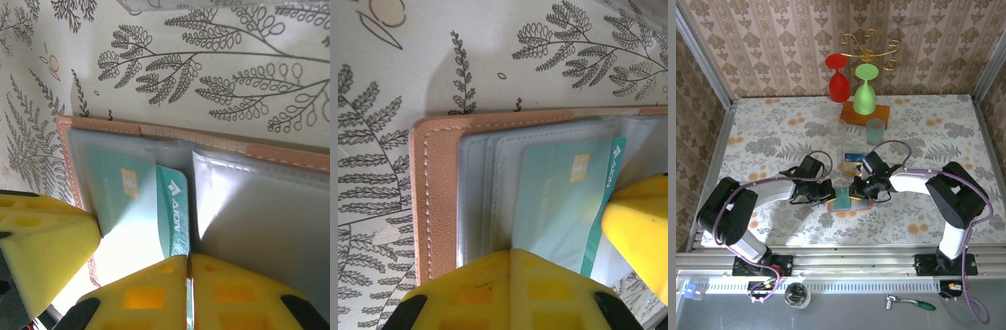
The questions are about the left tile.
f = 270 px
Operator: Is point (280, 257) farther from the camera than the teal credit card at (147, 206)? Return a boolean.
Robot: false
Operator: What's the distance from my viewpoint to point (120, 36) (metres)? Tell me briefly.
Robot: It's about 0.095 metres away.
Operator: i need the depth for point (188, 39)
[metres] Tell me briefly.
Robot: The camera is 0.076 metres from point (188, 39).
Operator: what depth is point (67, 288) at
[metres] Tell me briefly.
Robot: I'd say 0.237 metres.
